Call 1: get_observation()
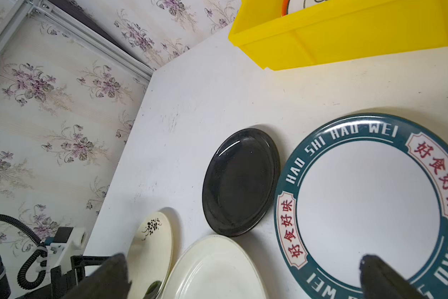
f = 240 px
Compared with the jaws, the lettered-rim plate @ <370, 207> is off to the right.
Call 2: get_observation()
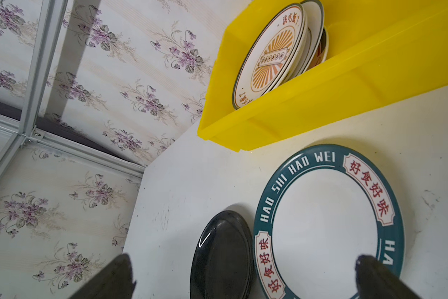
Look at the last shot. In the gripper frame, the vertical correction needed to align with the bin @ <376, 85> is 2 centimeters up.
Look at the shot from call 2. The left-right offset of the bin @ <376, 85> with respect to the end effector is 13 centimeters to the right.
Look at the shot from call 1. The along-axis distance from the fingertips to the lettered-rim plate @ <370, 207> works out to 11 centimeters.
